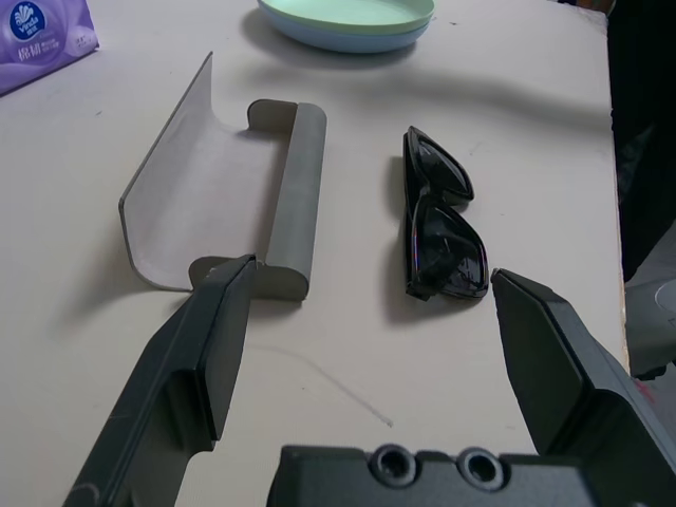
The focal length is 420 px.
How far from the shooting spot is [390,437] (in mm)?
178

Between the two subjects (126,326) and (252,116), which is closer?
(126,326)

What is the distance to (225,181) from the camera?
0.269 meters

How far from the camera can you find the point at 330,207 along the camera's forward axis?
0.269m

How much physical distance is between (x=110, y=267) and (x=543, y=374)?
0.679 ft

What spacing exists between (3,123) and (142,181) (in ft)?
0.601

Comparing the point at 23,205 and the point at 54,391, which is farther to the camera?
the point at 23,205

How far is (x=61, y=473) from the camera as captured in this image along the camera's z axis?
154mm

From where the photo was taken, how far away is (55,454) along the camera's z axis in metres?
0.157

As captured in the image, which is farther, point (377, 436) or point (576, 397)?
point (377, 436)

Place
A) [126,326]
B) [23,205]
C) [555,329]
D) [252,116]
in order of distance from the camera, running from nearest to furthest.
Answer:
1. [555,329]
2. [126,326]
3. [23,205]
4. [252,116]

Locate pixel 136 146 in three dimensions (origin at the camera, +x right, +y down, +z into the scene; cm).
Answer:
(-13.8, -7.6, 28.6)

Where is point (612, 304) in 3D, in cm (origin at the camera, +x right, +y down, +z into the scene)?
(16.3, 2.8, 24.4)

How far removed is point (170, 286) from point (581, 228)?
0.875ft

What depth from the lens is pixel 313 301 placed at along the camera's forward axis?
8.64 inches

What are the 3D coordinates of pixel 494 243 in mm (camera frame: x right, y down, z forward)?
(101, -9, 266)

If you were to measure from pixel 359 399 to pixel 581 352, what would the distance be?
0.120 m

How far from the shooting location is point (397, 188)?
0.291 m

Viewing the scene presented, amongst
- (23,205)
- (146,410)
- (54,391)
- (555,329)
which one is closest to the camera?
(146,410)

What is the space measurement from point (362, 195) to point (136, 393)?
0.224 metres

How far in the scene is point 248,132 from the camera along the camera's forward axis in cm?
30.7

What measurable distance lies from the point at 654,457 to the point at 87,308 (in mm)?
217

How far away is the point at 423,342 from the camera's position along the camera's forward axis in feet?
0.694
